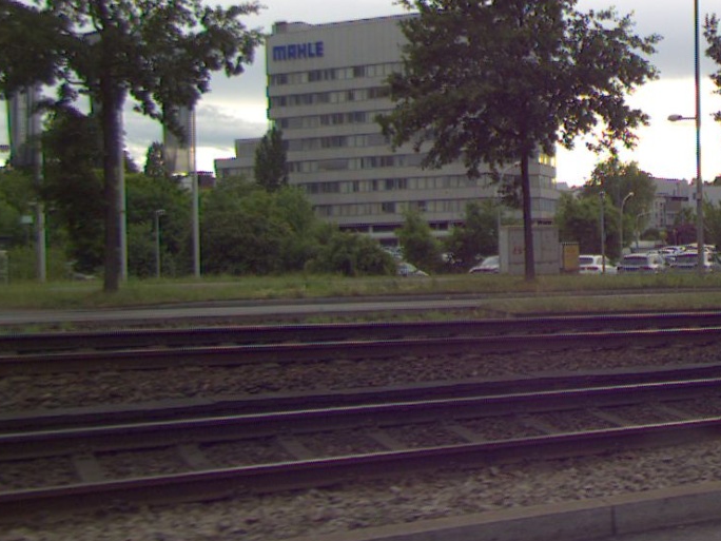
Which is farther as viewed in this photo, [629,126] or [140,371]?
[629,126]

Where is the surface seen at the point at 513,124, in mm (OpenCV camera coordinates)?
(4306, -3924, 29012)

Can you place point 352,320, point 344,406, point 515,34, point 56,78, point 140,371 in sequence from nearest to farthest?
point 344,406
point 140,371
point 352,320
point 56,78
point 515,34

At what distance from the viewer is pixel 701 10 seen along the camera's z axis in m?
31.5

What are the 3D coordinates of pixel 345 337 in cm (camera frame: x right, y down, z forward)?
(-10, 62, 1016)

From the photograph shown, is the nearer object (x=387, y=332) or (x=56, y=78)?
(x=387, y=332)

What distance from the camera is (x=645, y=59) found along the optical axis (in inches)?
1074

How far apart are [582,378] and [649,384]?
0.69m

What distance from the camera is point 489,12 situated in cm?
2750

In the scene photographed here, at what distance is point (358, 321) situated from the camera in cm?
1173

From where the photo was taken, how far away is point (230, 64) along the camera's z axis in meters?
25.1

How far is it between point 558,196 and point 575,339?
57326mm

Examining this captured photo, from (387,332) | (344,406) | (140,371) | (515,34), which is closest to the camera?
(344,406)

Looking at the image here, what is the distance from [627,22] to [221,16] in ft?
37.8

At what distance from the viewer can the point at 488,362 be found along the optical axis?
385 inches

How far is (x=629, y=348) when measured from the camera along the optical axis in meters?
10.5

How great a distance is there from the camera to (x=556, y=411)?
831 cm

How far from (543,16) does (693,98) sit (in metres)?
5.44

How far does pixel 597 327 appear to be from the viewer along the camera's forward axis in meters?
11.0

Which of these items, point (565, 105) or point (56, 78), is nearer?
point (56, 78)

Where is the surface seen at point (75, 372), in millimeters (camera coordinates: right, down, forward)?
(-2164, 763, 8981)

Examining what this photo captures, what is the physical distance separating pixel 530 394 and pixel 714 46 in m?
26.2

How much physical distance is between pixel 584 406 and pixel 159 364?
357 centimetres
